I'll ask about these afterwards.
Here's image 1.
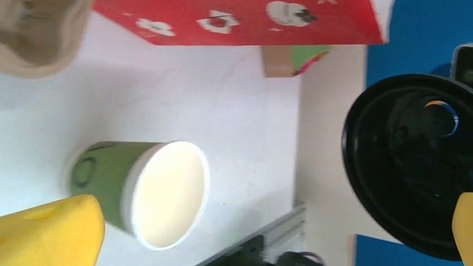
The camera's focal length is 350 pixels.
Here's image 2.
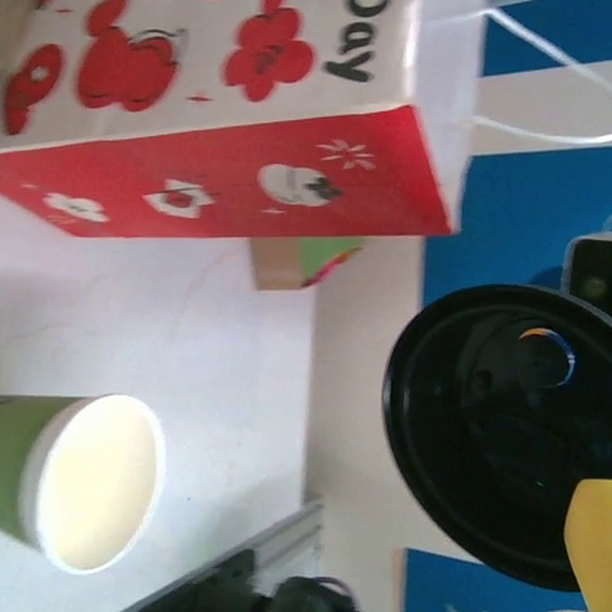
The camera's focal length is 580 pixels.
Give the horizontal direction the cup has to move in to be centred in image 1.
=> Right
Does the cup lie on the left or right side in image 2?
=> Left
